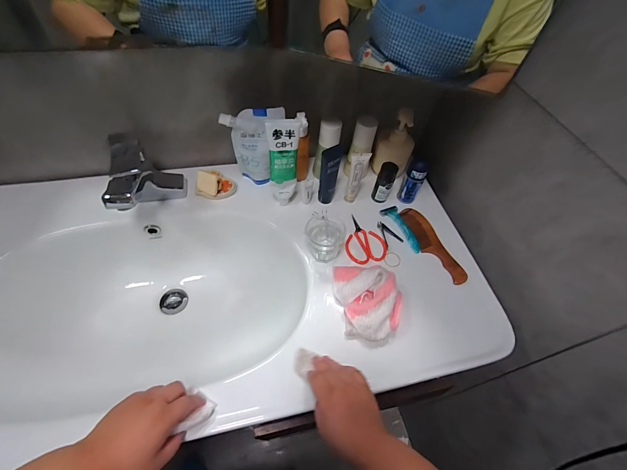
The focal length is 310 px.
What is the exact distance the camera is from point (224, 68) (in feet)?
1.974

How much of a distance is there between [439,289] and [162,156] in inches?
24.41

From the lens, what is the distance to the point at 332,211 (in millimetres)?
647

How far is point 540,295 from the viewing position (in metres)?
0.531

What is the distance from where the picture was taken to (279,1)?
1.216 feet

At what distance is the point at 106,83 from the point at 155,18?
1.120 feet

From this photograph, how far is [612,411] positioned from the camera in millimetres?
438

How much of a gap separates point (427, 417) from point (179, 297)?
0.815 m

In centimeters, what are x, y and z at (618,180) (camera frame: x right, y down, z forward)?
(38.6, -6.9, 39.0)

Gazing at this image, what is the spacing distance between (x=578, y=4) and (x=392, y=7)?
46.9 cm

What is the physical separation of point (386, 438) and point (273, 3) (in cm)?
52.8

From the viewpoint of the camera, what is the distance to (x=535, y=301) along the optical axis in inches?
21.36

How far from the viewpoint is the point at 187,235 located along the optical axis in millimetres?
662

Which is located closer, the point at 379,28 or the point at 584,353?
the point at 584,353

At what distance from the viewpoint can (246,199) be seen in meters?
0.658

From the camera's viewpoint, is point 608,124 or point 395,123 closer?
point 608,124

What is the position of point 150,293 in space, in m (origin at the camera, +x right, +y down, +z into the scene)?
(-0.358, 0.129, 0.678)

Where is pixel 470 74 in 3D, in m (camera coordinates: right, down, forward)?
(0.429, -0.439, 0.843)

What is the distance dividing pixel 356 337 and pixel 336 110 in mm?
535

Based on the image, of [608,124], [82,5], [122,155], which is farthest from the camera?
[82,5]

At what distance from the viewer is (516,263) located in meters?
0.565

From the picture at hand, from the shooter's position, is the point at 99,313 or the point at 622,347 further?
the point at 99,313

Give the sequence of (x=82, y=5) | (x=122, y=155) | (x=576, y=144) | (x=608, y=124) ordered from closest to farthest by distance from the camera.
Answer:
1. (x=608, y=124)
2. (x=576, y=144)
3. (x=122, y=155)
4. (x=82, y=5)
